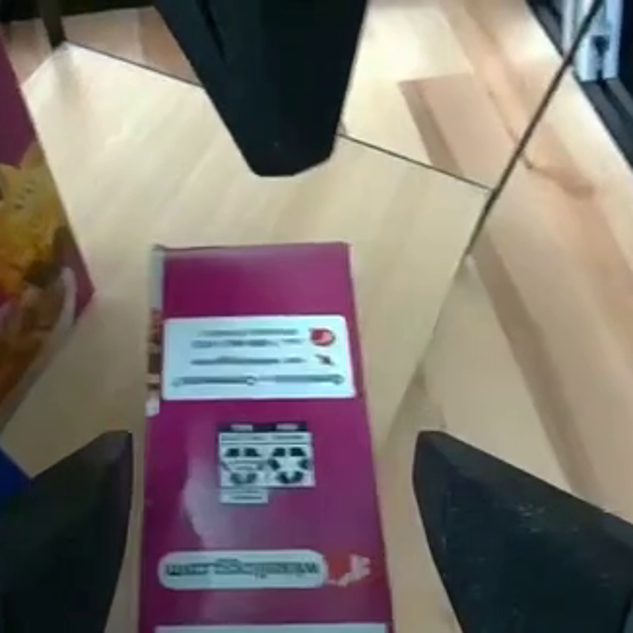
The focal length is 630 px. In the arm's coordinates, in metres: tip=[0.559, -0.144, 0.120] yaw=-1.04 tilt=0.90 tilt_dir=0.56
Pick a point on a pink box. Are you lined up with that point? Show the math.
Pink box: at (263, 426)
Where the gripper would land if it went straight down: (282, 478)
Gap right in the picture: about -0.003 m
Gap up in the picture: about 0.010 m
Picture right, in the arm's axes = (cos(yaw), sin(yaw)) = (cos(-1.04), sin(-1.04)) = (0.506, -0.862)
Picture up, in the arm's axes = (-sin(yaw), cos(yaw)) = (0.862, 0.506)
Move = gap right * picture right + gap up * picture up = -0.003 * (0.506, -0.862) + 0.010 * (0.862, 0.506) = (0.007, 0.008) m
Goal = tip + move = (0.559, -0.144) + (0.007, 0.008) = (0.566, -0.136) m
Distance to move = sqrt(0.007^2 + 0.008^2) = 0.011 m
Lined up (within 0.02 m)? 0.011 < 0.02, so yes
